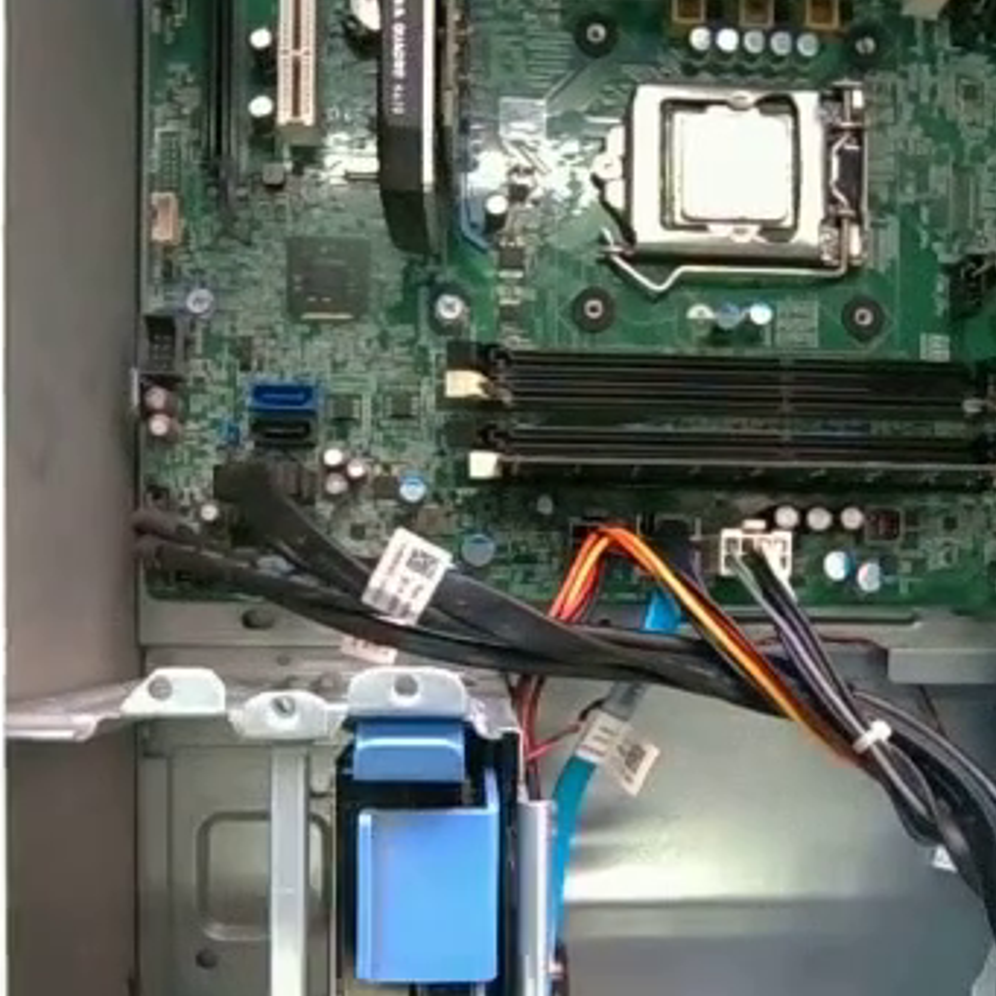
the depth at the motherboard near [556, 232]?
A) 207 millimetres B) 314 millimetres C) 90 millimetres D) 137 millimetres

B

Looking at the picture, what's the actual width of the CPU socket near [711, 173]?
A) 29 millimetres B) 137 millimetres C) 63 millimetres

C

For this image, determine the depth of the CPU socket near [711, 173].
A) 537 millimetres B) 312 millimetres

B

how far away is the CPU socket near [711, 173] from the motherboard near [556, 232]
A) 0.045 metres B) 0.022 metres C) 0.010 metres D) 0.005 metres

A

